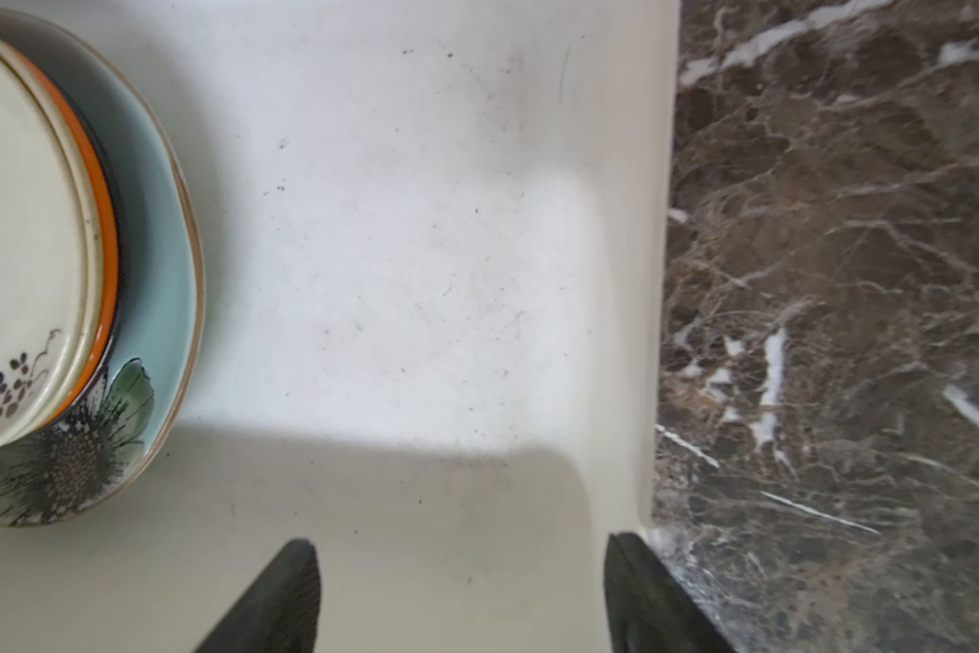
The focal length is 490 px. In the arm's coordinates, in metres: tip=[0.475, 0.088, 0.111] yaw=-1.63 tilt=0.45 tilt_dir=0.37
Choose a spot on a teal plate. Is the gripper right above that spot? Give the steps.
Teal plate: at (49, 475)
Going straight down, the gripper lands at: (506, 412)
Gap right in the picture: about -0.197 m
Gap up in the picture: about -0.031 m
Picture right, in the arm's axes = (cos(yaw), sin(yaw)) = (cos(-1.63), sin(-1.63)) = (-0.059, -0.998)
Picture up, in the arm's axes = (-sin(yaw), cos(yaw)) = (0.998, -0.059)
Move = gap right * picture right + gap up * picture up = -0.197 * (-0.059, -0.998) + (-0.031) * (0.998, -0.059) = (-0.019, 0.198) m
Goal = tip + move = (0.475, 0.088) + (-0.019, 0.198) = (0.456, 0.286) m
Distance to move = sqrt((-0.019)^2 + 0.198^2) = 0.199 m
Lined up (within 0.02 m)? 0.199 >= 0.02, so no
